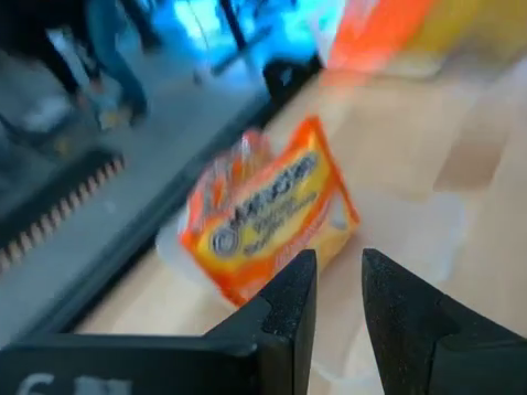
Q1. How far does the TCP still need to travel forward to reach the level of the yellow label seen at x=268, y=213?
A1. Roughly 13.7 centimetres

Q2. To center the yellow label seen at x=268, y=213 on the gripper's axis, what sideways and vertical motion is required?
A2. Left: 3.6 centimetres / down: 3.9 centimetres

